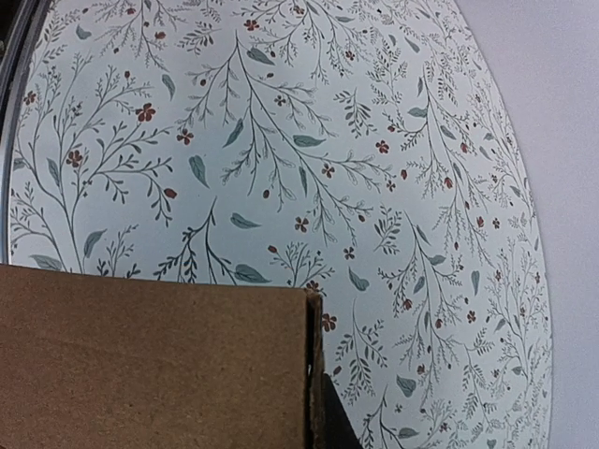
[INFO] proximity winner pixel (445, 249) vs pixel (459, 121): Pixel (445, 249).
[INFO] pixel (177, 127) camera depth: 267 mm.
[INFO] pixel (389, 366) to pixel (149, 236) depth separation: 54 mm.
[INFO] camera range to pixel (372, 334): 295 mm.
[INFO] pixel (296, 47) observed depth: 332 mm.
